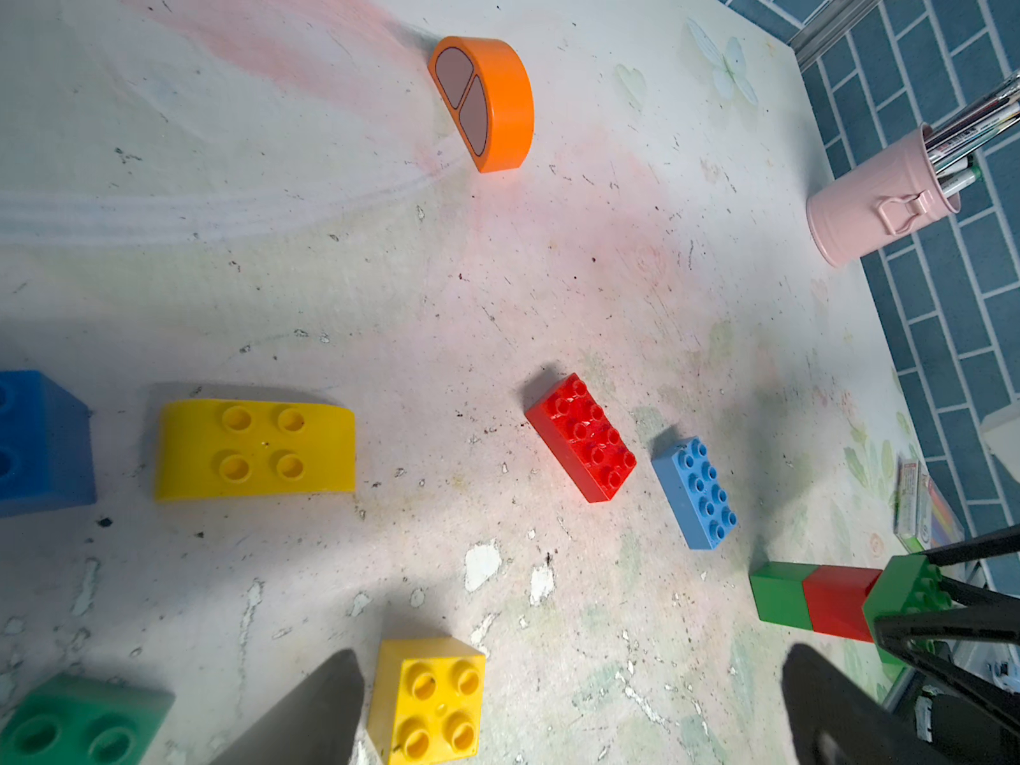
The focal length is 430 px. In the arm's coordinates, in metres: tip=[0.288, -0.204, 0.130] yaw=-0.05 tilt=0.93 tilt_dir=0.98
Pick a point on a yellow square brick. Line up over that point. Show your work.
Yellow square brick: at (427, 699)
Going straight down, the gripper lands at: (416, 600)
Error right in the image ≈ -0.005 m, after correcting for the viewing angle (in raw pixels, the point is right of the landing spot)
Error up in the image ≈ -0.025 m
Image right, in the arm's axes = (cos(yaw), sin(yaw)) = (cos(-0.05), sin(-0.05)) = (0.999, -0.050)
Image up, in the arm's axes = (-sin(yaw), cos(yaw)) = (0.050, 0.999)
Move = error right · image right + error up · image up = -0.005 · (0.999, -0.050) + (-0.025) · (0.050, 0.999) = (-0.006, -0.025) m
New position = tip + move = (0.288, -0.204) + (-0.006, -0.025) = (0.282, -0.229) m
Distance to move = √((-0.006)² + (-0.025)²) = 0.026 m
Lined up before moving (within 0.02 m)? 0.026 ≥ 0.02, so no
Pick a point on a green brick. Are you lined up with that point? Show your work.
Green brick: at (73, 722)
Going straight down, the gripper lands at: (416, 600)
Error right in the image ≈ -0.096 m
Error up in the image ≈ -0.021 m
Image right, in the arm's axes = (cos(yaw), sin(yaw)) = (cos(-0.05), sin(-0.05)) = (0.999, -0.050)
Image up, in the arm's axes = (-sin(yaw), cos(yaw)) = (0.050, 0.999)
Move = error right · image right + error up · image up = -0.096 · (0.999, -0.050) + (-0.021) · (0.050, 0.999) = (-0.097, -0.016) m
New position = tip + move = (0.288, -0.204) + (-0.097, -0.016) = (0.191, -0.220) m
Distance to move = √((-0.097)² + (-0.016)²) = 0.098 m
Lined up (within 0.02 m)? 0.098 ≥ 0.02, so no
